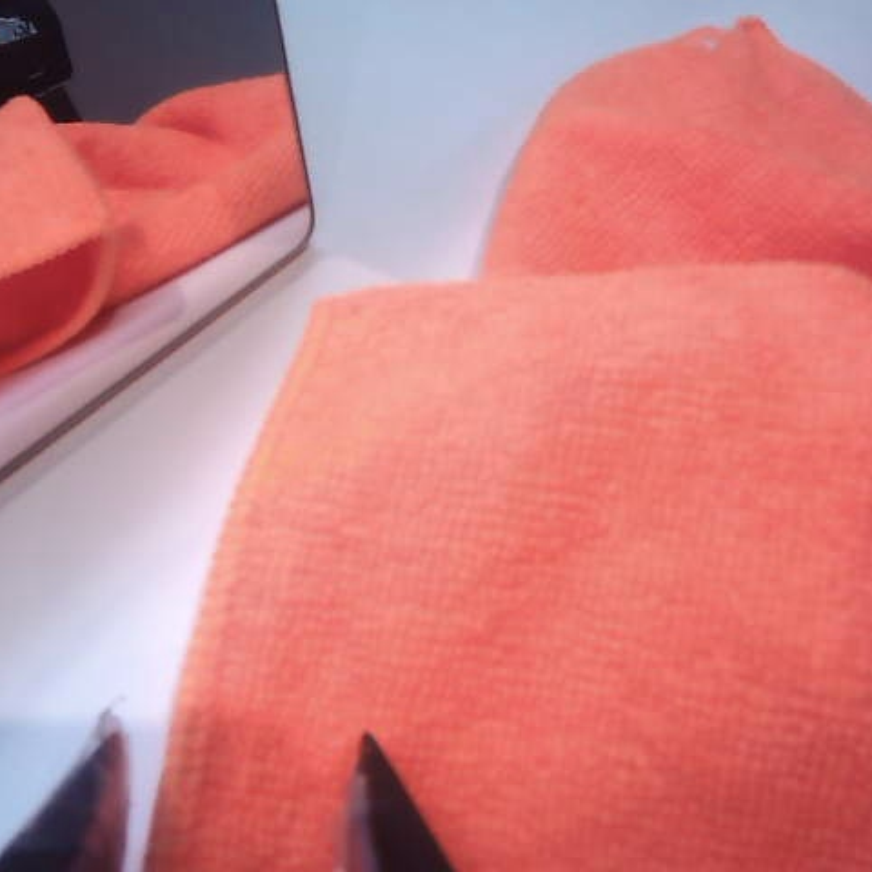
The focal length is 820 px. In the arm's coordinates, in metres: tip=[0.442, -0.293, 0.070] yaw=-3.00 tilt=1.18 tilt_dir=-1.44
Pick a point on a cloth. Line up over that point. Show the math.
Cloth: pixel (594, 511)
Going straight down, the gripper lands at: (238, 775)
Offset right in the image ≈ 0.044 m
Offset up in the image ≈ 0.030 m
Image right, in the arm's axes = (cos(yaw), sin(yaw)) = (cos(-3.00), sin(-3.00)) = (-0.990, -0.141)
Image up, in the arm's axes = (-sin(yaw), cos(yaw)) = (0.141, -0.990)
Move = offset right · image right + offset up · image up = 0.044 · (-0.990, -0.141) + 0.030 · (0.141, -0.990) = (-0.039, -0.036) m
Goal = tip + move = (0.442, -0.293) + (-0.039, -0.036) = (0.403, -0.329) m
Length of the move = √((-0.039)² + (-0.036)²) = 0.053 m
Lined up already (within 0.02 m)? 0.053 ≥ 0.02, so no
